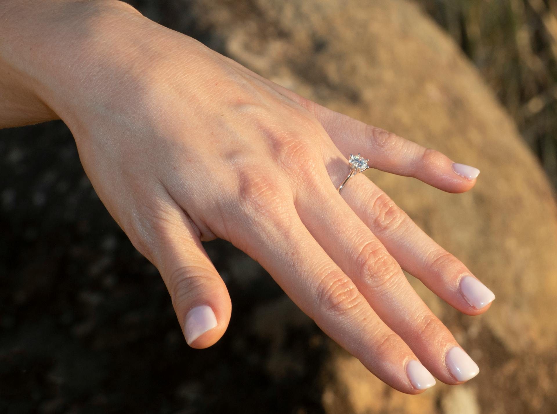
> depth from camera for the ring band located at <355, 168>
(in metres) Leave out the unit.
0.253
